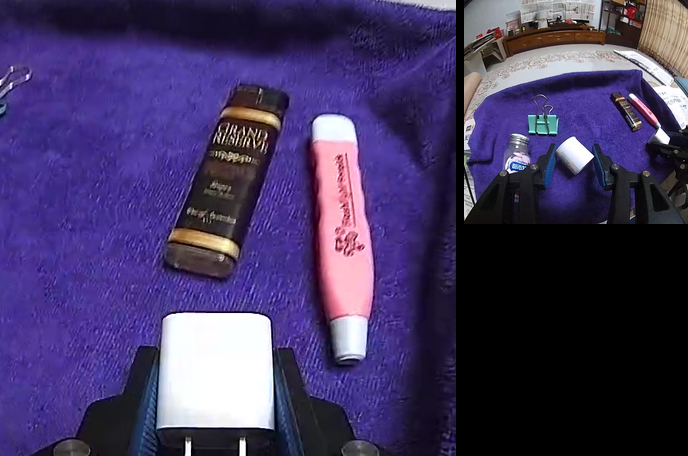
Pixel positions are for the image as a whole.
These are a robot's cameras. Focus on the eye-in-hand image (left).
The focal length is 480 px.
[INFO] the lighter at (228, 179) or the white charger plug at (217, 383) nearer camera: the white charger plug
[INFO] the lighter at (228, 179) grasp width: 0.02 m
